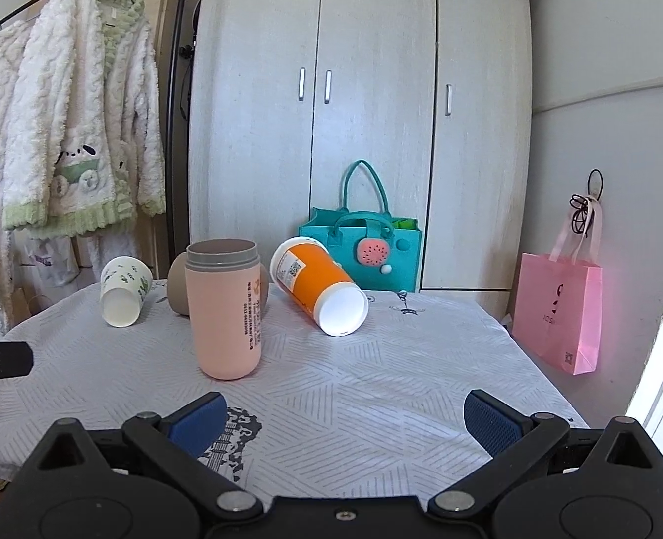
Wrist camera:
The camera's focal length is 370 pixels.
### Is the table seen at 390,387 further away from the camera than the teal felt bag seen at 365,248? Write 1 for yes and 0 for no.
0

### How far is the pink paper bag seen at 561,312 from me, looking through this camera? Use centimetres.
~79.6 cm.

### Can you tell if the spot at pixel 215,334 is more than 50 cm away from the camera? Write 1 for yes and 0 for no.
0

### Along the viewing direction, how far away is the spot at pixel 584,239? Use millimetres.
~774 mm.

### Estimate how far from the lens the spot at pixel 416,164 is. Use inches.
~41.4 in.

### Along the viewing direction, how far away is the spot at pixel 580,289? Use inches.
~28.1 in.

